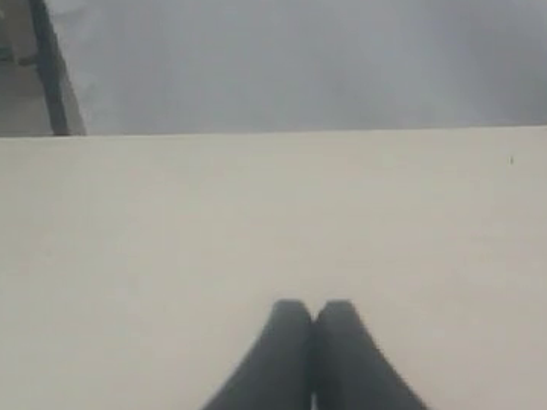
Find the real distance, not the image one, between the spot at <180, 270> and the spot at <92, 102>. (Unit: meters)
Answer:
Roughly 0.584 m in a straight line.
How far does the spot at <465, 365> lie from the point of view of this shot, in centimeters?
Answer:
It's roughly 42.1 cm from the lens.
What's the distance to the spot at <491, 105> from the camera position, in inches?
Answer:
38.0 in.
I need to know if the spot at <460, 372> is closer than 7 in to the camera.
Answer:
No.
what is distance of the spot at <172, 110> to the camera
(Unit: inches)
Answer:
The depth is 39.9 in.
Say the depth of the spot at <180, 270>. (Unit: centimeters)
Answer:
Estimated at 51.7 cm.
